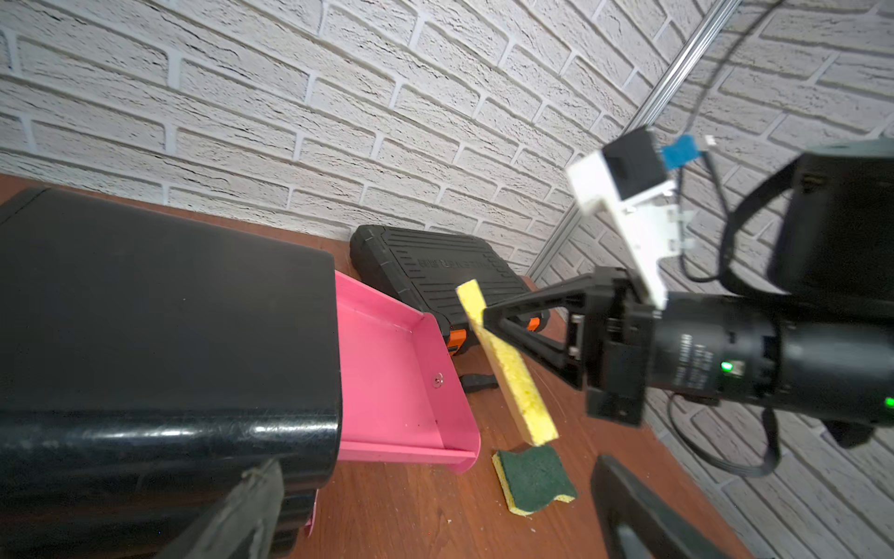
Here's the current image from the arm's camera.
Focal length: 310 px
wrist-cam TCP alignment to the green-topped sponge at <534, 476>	12.3 centimetres to the right / 29.9 centimetres down.
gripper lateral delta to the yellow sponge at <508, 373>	5.2 centimetres to the right.
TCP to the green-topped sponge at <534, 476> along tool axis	19.7 centimetres.
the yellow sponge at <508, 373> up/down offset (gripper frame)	7.5 centimetres down.
